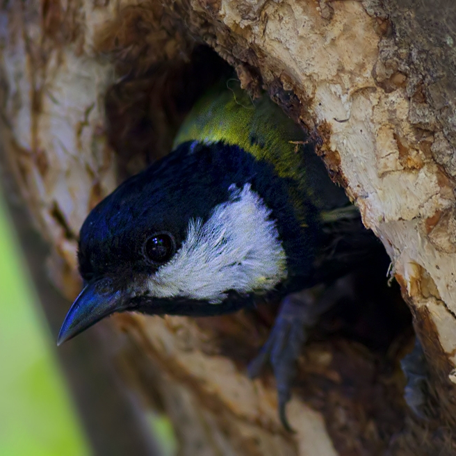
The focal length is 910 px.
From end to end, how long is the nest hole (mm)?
64 mm

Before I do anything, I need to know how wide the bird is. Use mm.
41 mm

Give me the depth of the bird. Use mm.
111 mm

